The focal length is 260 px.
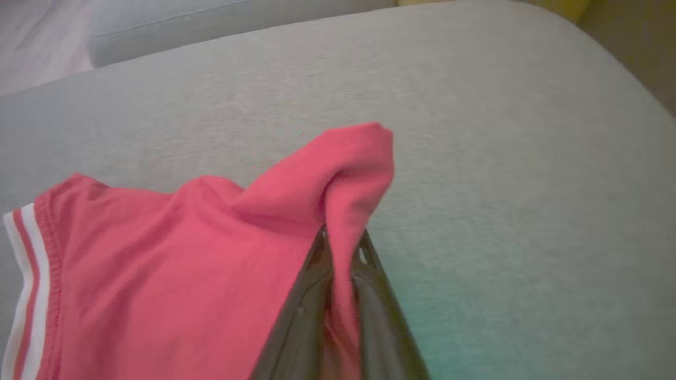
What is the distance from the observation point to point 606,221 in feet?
0.503

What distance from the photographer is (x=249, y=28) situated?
0.419 m

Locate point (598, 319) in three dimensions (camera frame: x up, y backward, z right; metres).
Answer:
(-0.058, -0.132, 0.139)

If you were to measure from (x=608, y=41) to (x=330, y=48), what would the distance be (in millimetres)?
503

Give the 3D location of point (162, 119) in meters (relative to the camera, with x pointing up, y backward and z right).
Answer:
(0.077, -0.216, -0.148)

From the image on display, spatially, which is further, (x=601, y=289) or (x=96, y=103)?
(x=96, y=103)

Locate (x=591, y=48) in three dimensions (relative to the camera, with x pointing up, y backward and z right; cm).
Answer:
(16.3, -24.5, 25.3)

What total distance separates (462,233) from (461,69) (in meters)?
0.154

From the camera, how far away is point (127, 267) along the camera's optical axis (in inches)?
5.21

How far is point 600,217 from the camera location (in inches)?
6.10

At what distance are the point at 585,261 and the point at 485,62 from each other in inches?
7.04

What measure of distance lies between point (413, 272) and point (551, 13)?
35.7cm

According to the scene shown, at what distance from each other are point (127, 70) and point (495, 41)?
374 millimetres

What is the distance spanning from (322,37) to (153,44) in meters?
0.345

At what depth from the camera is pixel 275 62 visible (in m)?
0.243

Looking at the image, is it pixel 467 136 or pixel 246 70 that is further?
pixel 246 70

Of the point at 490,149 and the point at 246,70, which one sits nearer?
the point at 490,149

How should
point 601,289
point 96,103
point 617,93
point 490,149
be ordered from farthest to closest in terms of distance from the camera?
point 96,103 > point 617,93 > point 490,149 > point 601,289

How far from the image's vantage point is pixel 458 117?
0.194 metres

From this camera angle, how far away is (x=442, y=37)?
0.809ft

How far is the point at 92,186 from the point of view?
0.156m

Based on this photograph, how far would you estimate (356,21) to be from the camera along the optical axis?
0.274m

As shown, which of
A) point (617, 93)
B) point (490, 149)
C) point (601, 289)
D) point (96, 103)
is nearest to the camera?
point (601, 289)
